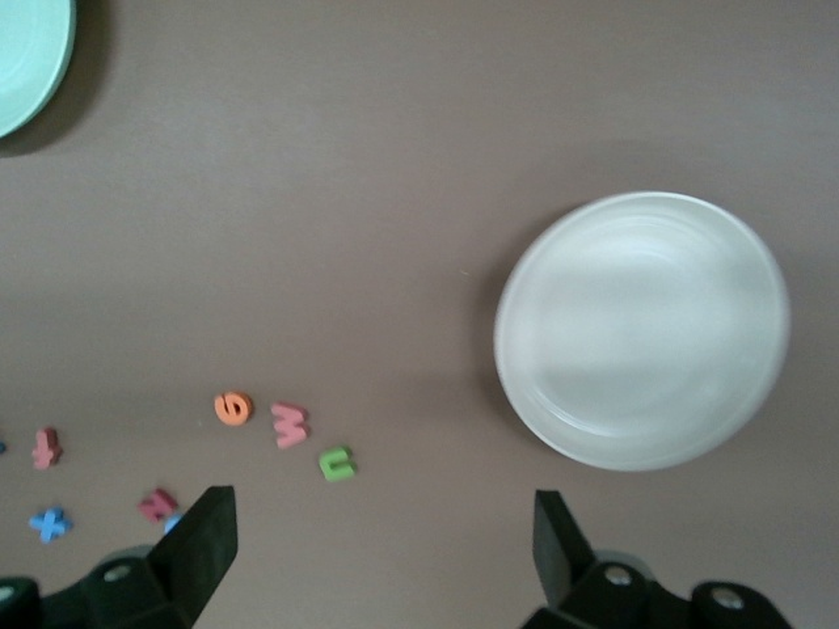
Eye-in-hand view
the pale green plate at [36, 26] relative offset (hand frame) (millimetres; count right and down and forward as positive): -248, -233, 207
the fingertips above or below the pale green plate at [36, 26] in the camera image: below
